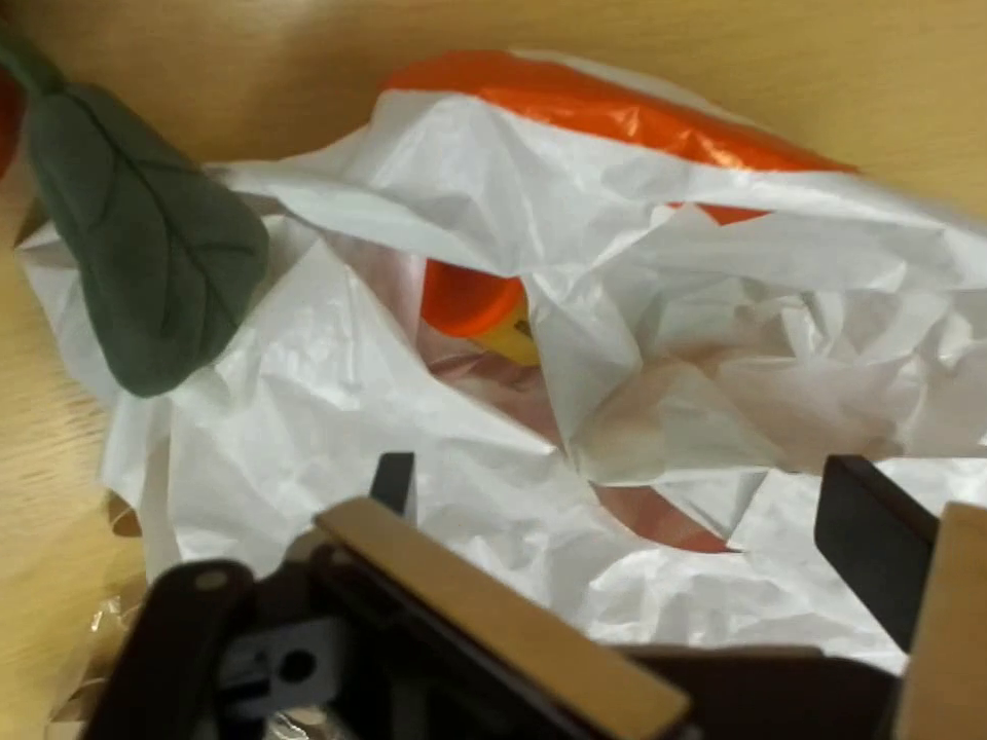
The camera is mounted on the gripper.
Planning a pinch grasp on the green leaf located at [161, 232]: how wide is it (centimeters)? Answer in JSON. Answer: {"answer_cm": 4.5}
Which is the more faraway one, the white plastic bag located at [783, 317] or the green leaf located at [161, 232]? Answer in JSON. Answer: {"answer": "white plastic bag"}
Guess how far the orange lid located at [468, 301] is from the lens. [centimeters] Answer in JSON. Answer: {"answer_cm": 29.2}
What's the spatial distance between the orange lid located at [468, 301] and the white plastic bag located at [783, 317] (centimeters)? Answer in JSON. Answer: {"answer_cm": 12.3}
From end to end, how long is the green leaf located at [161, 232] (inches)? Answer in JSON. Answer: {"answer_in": 3.0}
